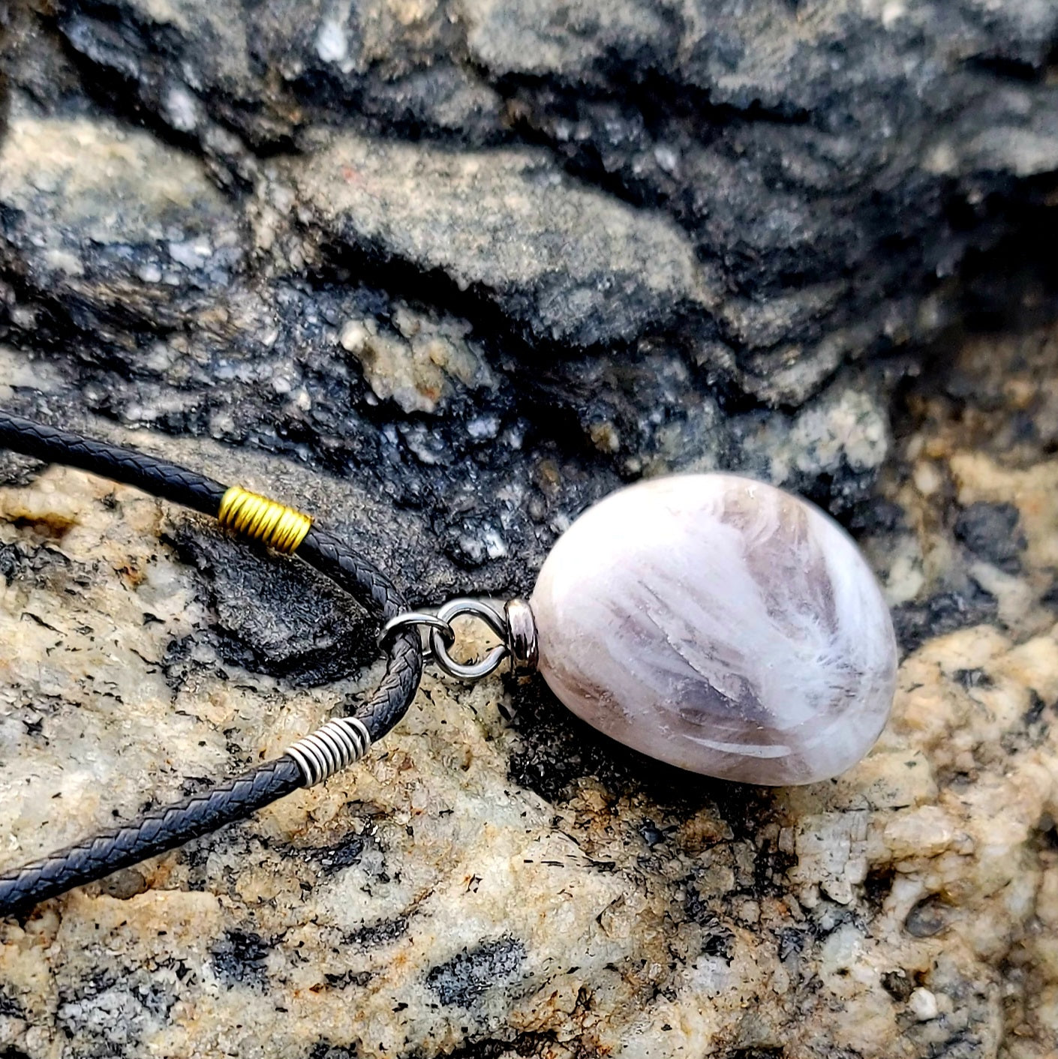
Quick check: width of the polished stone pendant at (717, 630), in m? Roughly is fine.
0.02 metres
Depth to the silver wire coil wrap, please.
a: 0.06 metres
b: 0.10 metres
b
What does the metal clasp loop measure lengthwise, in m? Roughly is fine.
0.01 metres
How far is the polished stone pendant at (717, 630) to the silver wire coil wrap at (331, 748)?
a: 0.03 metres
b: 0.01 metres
a
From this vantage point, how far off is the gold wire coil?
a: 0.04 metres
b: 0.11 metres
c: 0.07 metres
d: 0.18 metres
b
